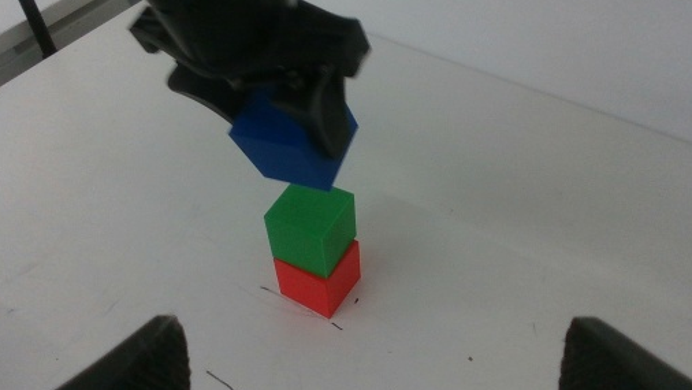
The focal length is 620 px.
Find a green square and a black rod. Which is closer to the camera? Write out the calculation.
Green square: at (311, 215), depth ≈ 45.5 cm
Black rod: at (40, 28), depth ≈ 80.0 cm
Compare the depths: 45.5 < 80.0
Closer: green square
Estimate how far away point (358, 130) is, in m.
0.668
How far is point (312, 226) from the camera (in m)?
0.448
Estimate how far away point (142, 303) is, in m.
0.528
